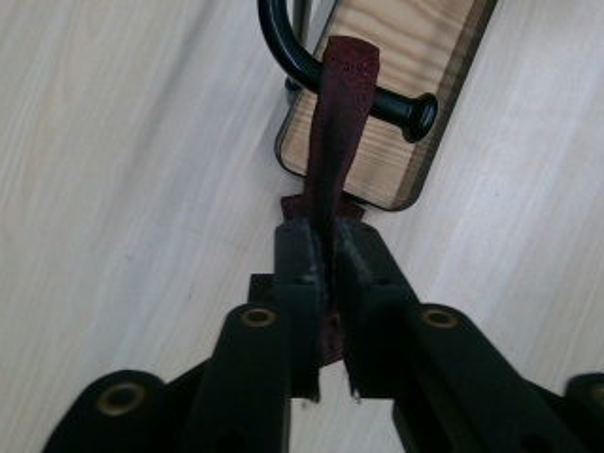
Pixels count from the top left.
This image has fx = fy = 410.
What's the camera's distance to the surface at [472, 38] in centimetres? Format: JSON Answer: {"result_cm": 29}
distance from camera to the surface at [402, 57] in centimetres? Format: JSON Answer: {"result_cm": 29}
camera to the surface at [59, 34] distance pls
I need it in centimetres. Format: JSON Answer: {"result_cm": 29}
Checking: how far is the surface at [197, 233] from my camera right now in centimetres? Format: JSON Answer: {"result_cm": 29}
depth of the surface at [263, 133]
I need it in centimetres. Format: JSON Answer: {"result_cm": 29}
